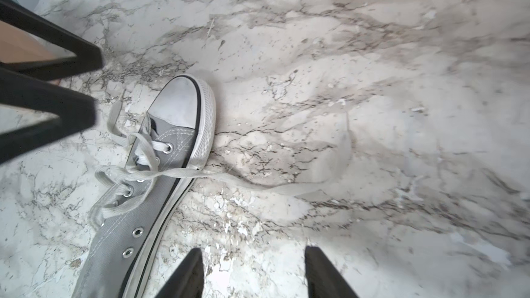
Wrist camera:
The gripper's remaining advance to be level with the sole is 0.124 m.
Centering the tool tip on the sole calls for a sideways translation of 0.047 m to the left.
Projected onto the approach axis, the distance from the fingertips to the grey canvas sneaker seen at (149, 186) comes to 0.084 m.
For alignment with the grey canvas sneaker seen at (149, 186), the direction of travel is left.
